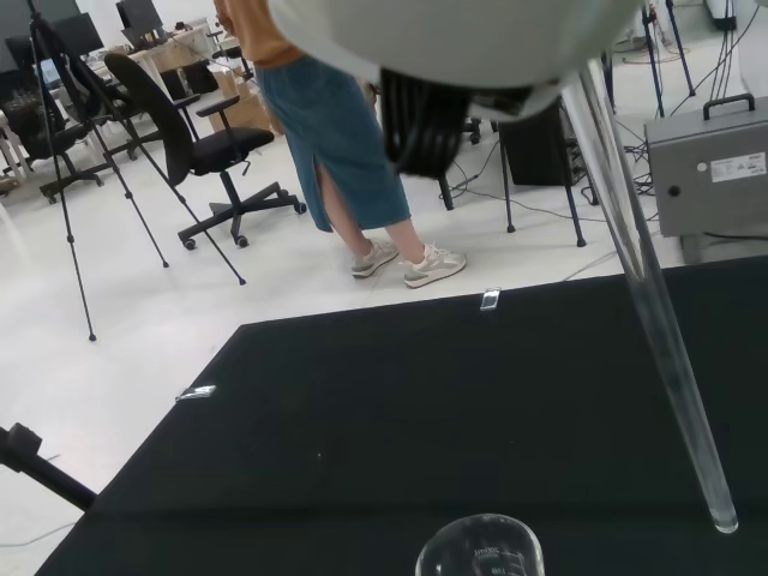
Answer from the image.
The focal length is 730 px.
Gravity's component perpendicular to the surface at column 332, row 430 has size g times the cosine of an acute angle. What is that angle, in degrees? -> about 0 degrees
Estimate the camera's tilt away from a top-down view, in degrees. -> about 64 degrees
